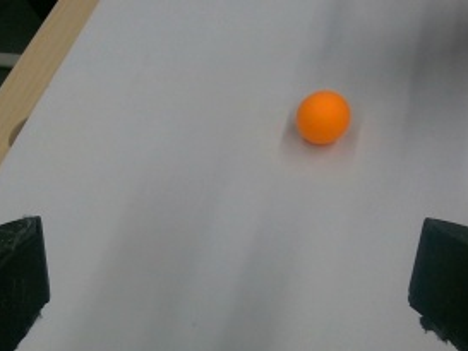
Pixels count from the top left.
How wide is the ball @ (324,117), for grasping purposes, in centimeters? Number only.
4.0
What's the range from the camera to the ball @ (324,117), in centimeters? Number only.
27.3
